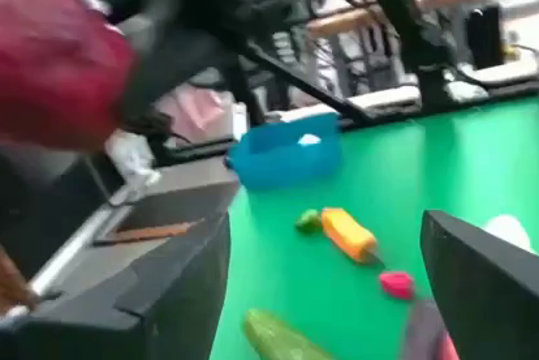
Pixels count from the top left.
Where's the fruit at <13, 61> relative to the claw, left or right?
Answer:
For the fruit at <13, 61>, it's left.
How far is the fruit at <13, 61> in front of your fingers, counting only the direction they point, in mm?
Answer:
Around 56 mm forward.
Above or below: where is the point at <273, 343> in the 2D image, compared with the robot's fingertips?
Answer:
The point at <273, 343> appears below the robot's fingertips in the 2D image.
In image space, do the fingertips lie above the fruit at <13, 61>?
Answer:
No.
